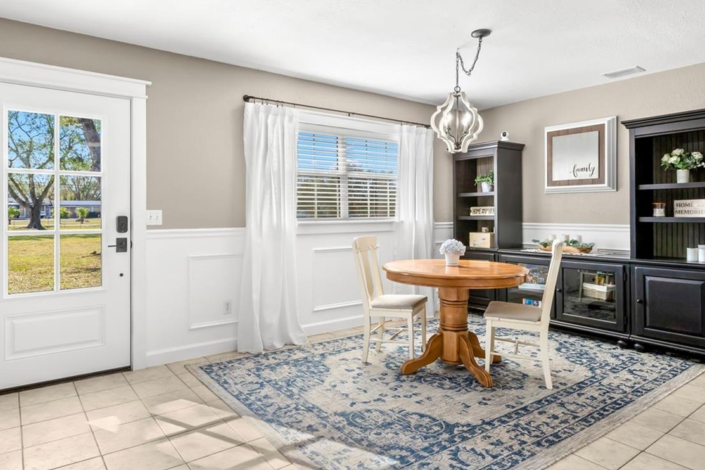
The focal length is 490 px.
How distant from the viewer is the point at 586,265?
14.7 feet

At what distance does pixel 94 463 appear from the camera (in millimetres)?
2382

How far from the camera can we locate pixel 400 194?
5.41 meters

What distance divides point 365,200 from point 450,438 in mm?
3030

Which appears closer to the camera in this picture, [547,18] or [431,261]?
[547,18]

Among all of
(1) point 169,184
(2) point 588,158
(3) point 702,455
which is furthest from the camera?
(2) point 588,158

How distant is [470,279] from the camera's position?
3.21 meters

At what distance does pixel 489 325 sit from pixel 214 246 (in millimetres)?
2282

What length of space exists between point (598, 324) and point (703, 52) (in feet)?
8.00

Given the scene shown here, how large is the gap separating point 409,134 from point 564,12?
244 centimetres

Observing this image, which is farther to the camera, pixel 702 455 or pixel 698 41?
pixel 698 41

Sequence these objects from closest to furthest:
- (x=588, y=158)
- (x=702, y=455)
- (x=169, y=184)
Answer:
(x=702, y=455)
(x=169, y=184)
(x=588, y=158)

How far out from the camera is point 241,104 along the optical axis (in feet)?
13.9

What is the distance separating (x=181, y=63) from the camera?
12.7ft

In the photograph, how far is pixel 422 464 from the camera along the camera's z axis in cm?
235

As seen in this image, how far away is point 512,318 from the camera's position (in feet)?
11.1

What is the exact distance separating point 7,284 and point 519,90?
15.9ft

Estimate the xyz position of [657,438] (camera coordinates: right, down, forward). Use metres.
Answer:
(1.60, 1.06, 2.65)

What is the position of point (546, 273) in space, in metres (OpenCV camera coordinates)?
(1.89, 0.36, 4.79)

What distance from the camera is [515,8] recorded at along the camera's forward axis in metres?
3.04

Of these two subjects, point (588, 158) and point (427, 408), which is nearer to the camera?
point (427, 408)

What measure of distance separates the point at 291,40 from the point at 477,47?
146 cm

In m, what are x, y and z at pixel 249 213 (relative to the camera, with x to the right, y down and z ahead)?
(-0.89, -0.19, 4.19)
